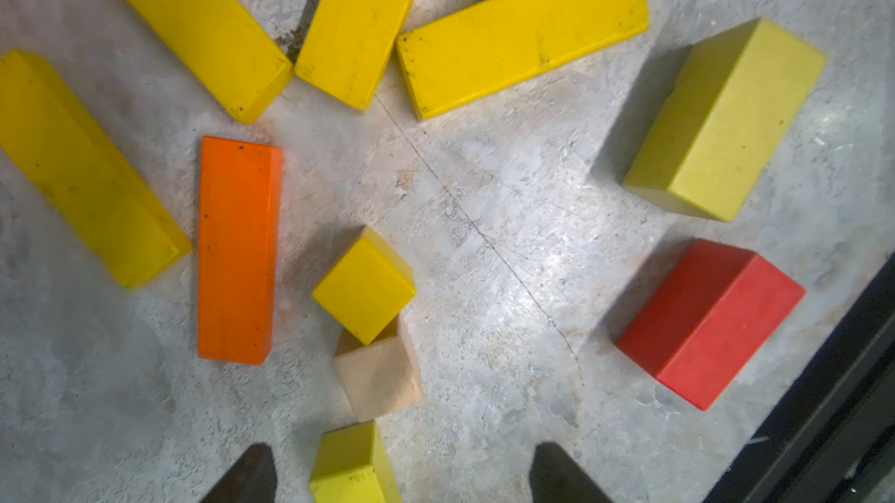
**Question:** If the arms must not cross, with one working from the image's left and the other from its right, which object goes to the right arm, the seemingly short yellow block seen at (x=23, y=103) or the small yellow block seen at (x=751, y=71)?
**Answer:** the small yellow block

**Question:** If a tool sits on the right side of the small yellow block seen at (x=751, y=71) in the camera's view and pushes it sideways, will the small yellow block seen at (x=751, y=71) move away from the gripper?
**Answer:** no

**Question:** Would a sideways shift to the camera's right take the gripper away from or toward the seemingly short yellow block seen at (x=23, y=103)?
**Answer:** away from

